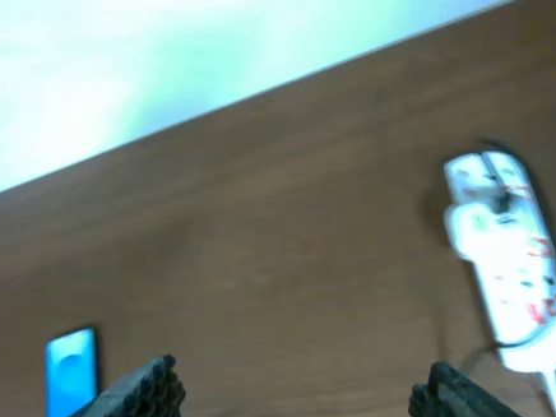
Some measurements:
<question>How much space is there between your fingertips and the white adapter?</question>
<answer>I'd put it at 0.315 meters.</answer>
